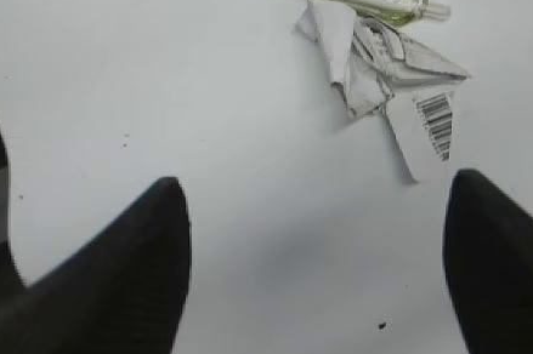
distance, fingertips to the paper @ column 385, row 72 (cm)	13.0
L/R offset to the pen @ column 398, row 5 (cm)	3.6 right
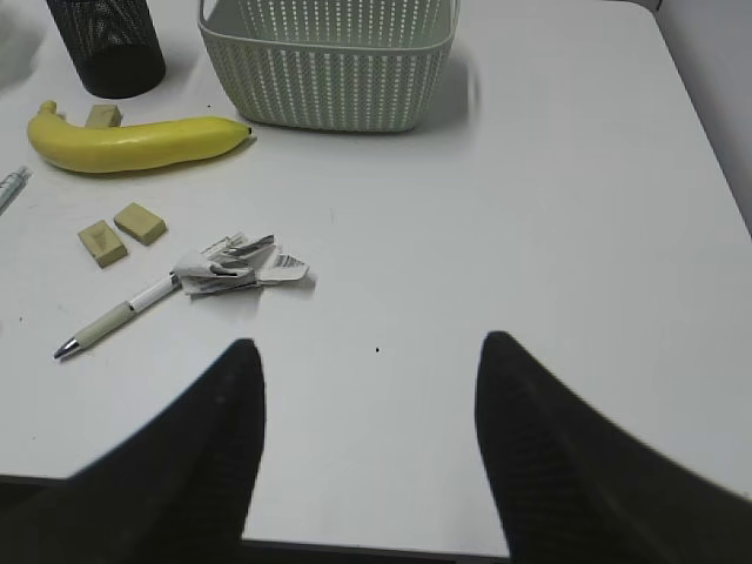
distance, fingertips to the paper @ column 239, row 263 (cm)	30.8
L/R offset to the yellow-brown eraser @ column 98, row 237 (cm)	19.4 left
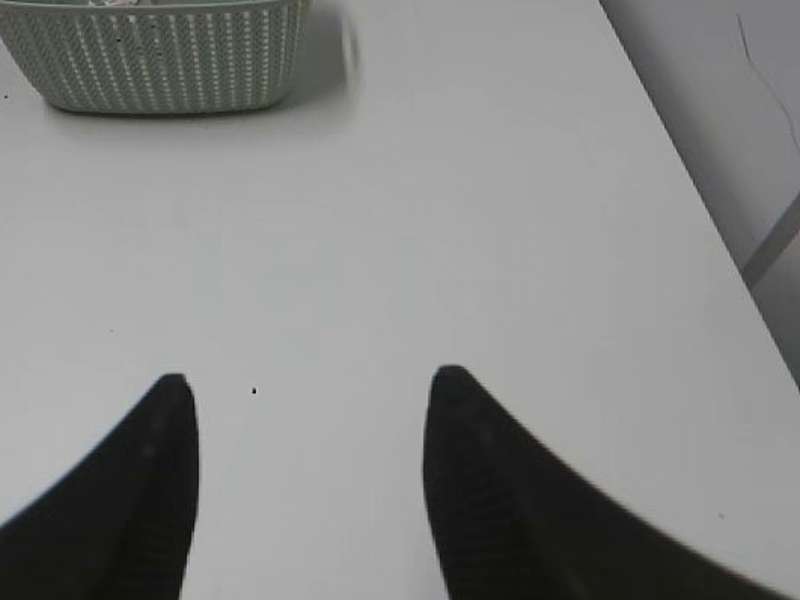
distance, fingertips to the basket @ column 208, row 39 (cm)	36.5
